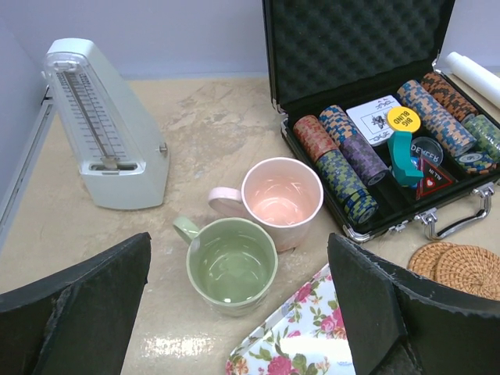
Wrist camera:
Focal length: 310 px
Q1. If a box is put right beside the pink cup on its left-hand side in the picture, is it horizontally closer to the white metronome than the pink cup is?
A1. yes

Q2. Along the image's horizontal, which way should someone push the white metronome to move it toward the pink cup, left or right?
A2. right

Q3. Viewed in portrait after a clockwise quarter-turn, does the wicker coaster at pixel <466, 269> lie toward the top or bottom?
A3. bottom

